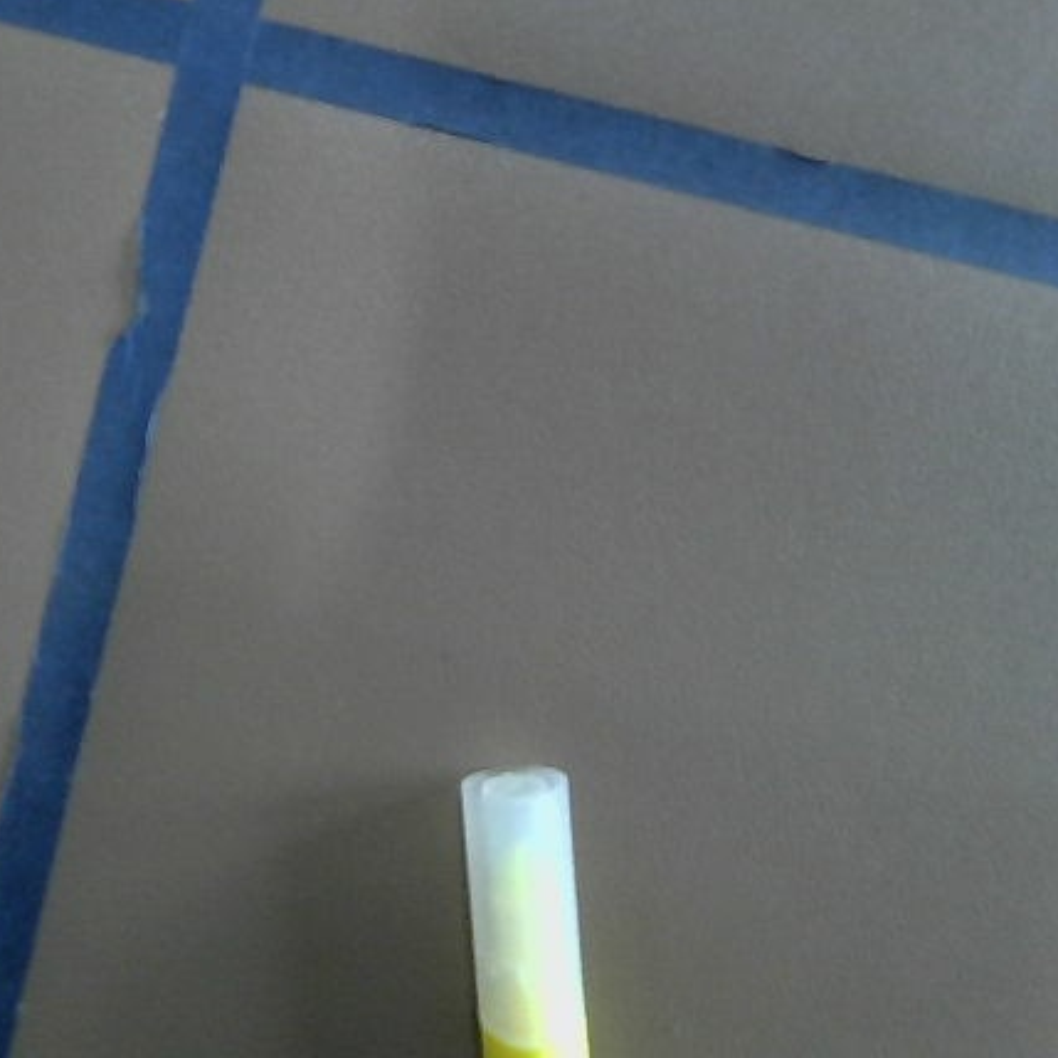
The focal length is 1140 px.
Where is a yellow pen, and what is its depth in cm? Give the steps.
Location: (516, 810)
Edges: (473, 918), (576, 910)
Span in the image = sqrt((576 - 473)**2 + (918 - 910)**2) = 103 px
Physical span ~ 1.6 cm
Depth = focal length * physical span / span in the image = 1140 * 1.6 / 103 = 17.7 cm
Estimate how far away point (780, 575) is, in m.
0.176
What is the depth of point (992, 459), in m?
0.176
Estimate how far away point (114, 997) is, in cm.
17.5
